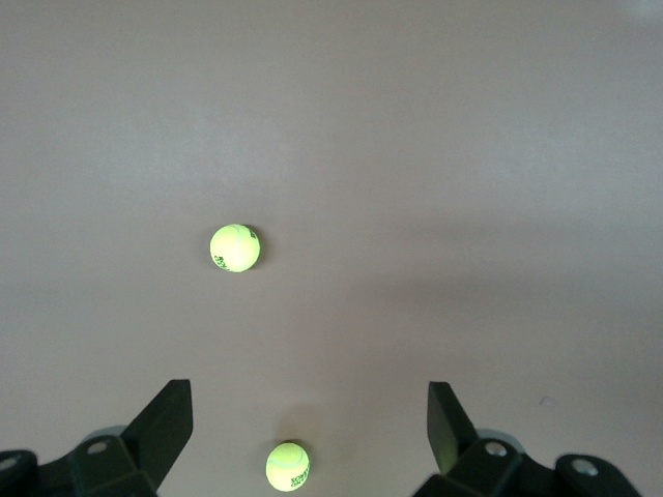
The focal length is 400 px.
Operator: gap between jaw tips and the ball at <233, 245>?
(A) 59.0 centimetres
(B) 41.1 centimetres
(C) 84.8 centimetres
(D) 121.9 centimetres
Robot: (B) 41.1 centimetres
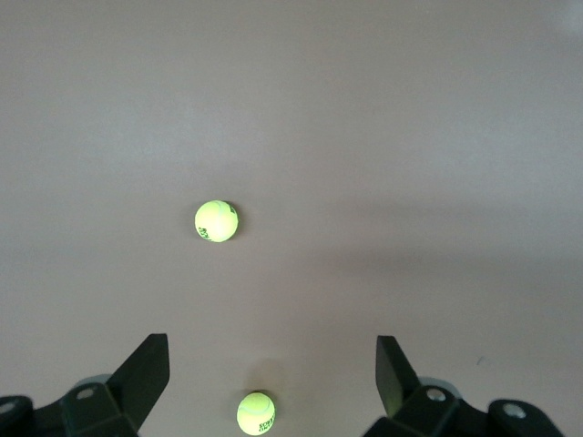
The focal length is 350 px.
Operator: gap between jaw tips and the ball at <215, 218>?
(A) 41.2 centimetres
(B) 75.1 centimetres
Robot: (A) 41.2 centimetres
